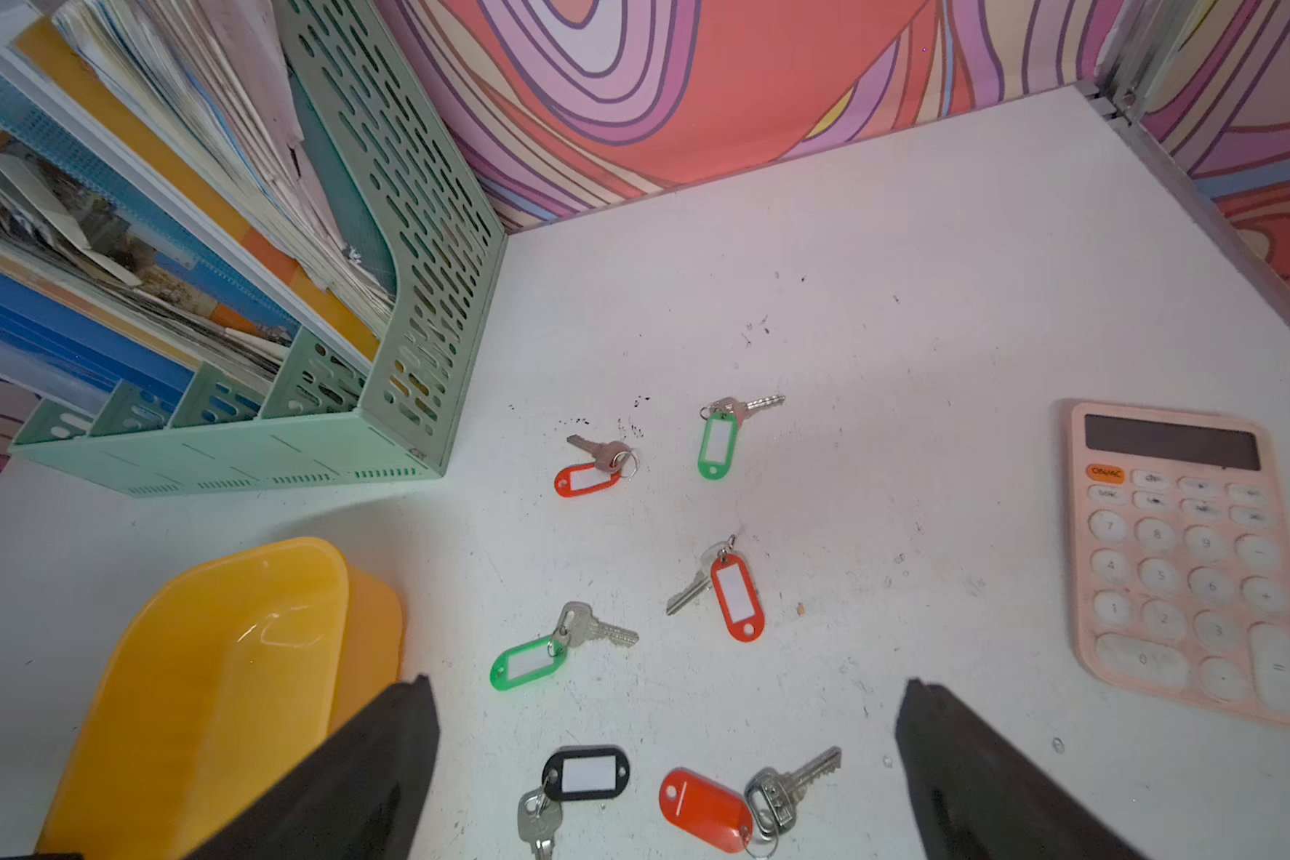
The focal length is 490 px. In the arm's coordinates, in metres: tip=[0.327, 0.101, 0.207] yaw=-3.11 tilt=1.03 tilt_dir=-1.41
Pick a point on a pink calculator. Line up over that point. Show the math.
Pink calculator: at (1190, 558)
Where the gripper would land: (753, 741)
Error right in the image ≈ 0.227 m
Error up in the image ≈ 0.076 m
Image right, in the arm's axes = (cos(yaw), sin(yaw)) = (cos(-3.11), sin(-3.11)) = (-1.000, -0.032)
Image up, in the arm's axes = (-sin(yaw), cos(yaw)) = (0.032, -1.000)
Move = error right * image right + error up * image up = 0.227 * (-1.000, -0.032) + 0.076 * (0.032, -1.000) = (-0.225, -0.083) m
Goal = tip + move = (0.327, 0.101) + (-0.225, -0.083) = (0.102, 0.018) m
Length of the move = sqrt((-0.225)^2 + (-0.083)^2) = 0.240 m
Already lined up (within 0.02 m)? 0.240 >= 0.02, so no
